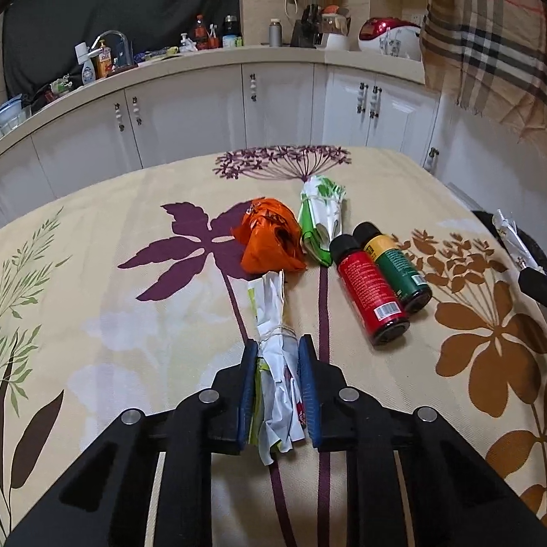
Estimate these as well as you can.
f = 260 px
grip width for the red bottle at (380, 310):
22 millimetres
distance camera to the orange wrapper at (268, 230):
138 millimetres
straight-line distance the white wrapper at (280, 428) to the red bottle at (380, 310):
73 millimetres
